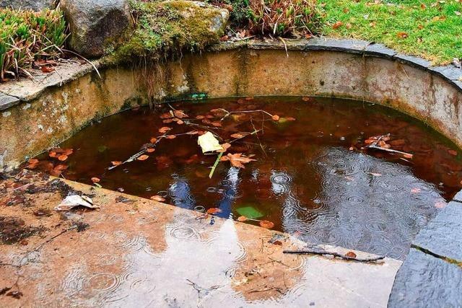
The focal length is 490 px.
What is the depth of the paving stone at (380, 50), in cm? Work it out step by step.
Edge pixels: (365, 47), (396, 53)
Real size ≈ 34.7 cm
Apparent size = sqrt((396 - 365)^2 + (53 - 47)^2) = 32 px
Depth = focal length * real size / apparent size = 490 * 34.7 / 32 = 531.3 cm
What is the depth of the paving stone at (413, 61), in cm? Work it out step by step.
Edge pixels: (396, 54), (432, 65)
Real size ≈ 38.7 cm
Apparent size = sqrt((432 - 396)^2 + (65 - 54)^2) = 38 px
Depth = focal length * real size / apparent size = 490 * 38.7 / 38 = 499.0 cm
